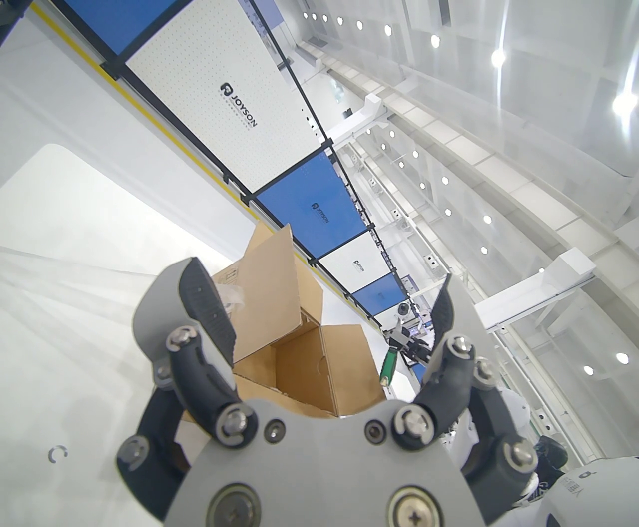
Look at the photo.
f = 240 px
I need to know: is point (392, 291) nearer the camera than point (435, 79) is?

Yes

Can you tell if point (156, 248) is closer to the camera than point (118, 435)?

No

Depth reading at point (545, 364) in m? No need to be exact.

Approximately 8.2 meters.

